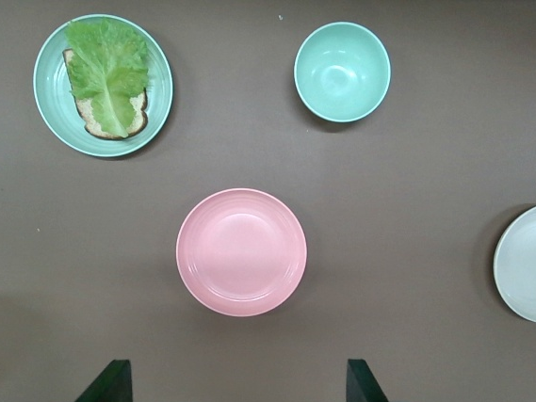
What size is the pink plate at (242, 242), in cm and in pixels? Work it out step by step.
True size: about 19.6 cm
Edges: (176, 252), (305, 252)
Apparent size = 305 - 176 = 129 px
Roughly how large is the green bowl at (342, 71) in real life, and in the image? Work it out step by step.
True size: about 13.8 cm
Edges: (342, 22), (342, 121)
Apparent size = 121 - 22 = 99 px
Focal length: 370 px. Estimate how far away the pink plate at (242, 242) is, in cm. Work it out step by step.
Depth = focal length * true size / apparent size = 370 * 19.6 / 129 = 56.2 cm
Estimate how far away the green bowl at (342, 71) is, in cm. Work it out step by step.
Depth = focal length * true size / apparent size = 370 * 13.8 / 99 = 51.6 cm
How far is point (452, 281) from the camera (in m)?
0.59
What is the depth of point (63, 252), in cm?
57.3
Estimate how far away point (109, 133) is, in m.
0.52
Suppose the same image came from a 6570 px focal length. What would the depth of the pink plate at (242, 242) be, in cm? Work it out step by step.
Depth = focal length * true size / apparent size = 6570 * 19.6 / 129 = 998.2 cm
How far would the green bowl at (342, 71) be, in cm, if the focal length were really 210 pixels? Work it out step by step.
Depth = focal length * true size / apparent size = 210 * 13.8 / 99 = 29.3 cm
